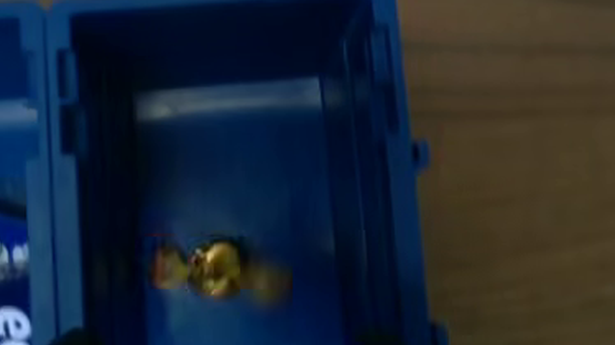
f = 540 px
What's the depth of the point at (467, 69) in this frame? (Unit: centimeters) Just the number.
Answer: 24.9
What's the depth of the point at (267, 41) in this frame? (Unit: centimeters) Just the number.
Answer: 18.9
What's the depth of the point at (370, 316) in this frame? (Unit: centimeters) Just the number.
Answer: 18.2
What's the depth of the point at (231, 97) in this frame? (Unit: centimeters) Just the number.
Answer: 22.9
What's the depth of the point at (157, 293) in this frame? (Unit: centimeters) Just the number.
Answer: 21.5
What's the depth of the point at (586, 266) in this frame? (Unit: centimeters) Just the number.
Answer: 24.6
